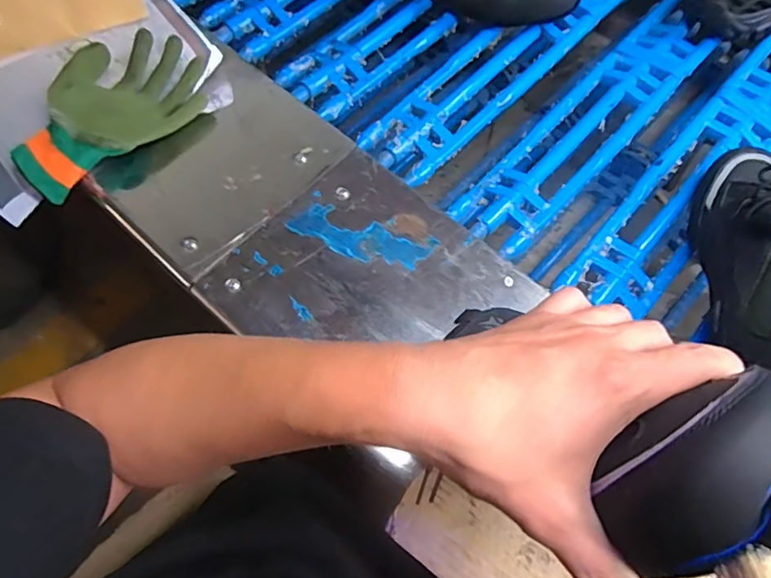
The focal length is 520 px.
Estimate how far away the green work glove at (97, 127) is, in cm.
53.4
